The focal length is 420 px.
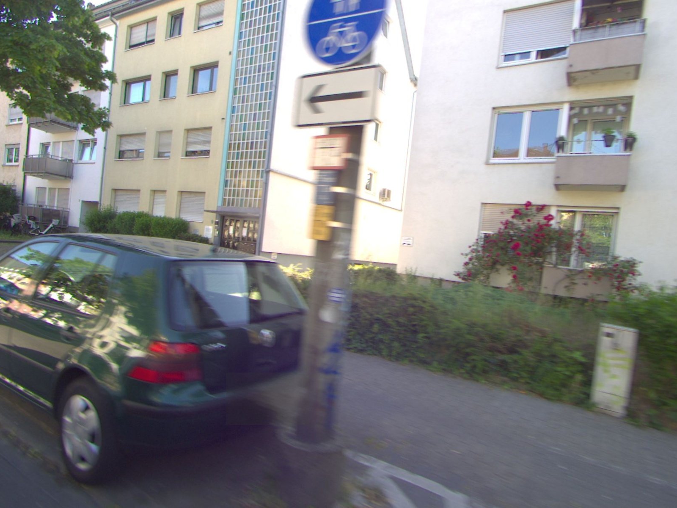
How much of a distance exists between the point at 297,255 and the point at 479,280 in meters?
9.16

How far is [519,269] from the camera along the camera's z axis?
10.2m

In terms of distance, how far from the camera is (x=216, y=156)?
18.2 metres

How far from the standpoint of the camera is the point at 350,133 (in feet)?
8.20

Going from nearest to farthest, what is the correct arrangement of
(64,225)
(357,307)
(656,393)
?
(656,393) → (357,307) → (64,225)

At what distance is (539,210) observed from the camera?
11.6 m

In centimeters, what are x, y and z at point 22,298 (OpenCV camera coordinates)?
(-233, 32, 311)

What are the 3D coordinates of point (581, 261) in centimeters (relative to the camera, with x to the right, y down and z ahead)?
(629, 19, 1070)

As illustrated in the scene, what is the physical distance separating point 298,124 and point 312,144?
134mm

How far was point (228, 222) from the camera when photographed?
1826 cm

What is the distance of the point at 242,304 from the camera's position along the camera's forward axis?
9.79 ft

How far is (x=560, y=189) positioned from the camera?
37.4 feet

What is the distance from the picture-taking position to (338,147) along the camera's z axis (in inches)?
95.4

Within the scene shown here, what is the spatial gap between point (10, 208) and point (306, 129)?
105 feet

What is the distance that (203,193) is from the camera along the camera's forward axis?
18.8 m

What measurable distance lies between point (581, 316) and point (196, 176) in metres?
15.8

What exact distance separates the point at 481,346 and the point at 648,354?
1826 mm

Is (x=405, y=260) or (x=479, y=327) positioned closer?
(x=479, y=327)

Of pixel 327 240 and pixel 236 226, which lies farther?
pixel 236 226

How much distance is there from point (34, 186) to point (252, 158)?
1932cm

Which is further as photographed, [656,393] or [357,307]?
[357,307]

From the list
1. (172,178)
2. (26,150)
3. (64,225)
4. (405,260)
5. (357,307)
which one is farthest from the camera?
(26,150)

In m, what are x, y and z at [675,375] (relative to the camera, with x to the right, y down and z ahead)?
(3.77, 1.30, 4.57)
